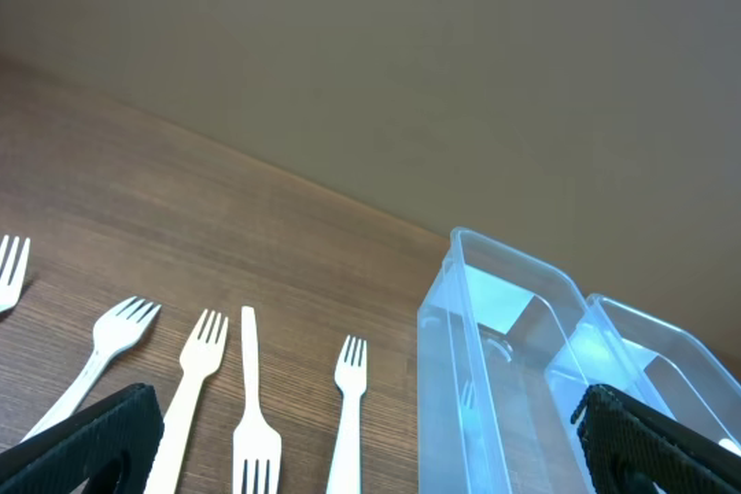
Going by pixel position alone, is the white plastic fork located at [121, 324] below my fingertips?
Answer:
no
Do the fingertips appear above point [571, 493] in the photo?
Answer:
yes
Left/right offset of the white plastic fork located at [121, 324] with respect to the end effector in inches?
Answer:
left: 6.4 inches
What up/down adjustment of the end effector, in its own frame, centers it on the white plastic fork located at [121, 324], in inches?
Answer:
down: 3.8 inches
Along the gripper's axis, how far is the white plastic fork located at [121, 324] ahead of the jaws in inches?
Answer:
6.4 inches
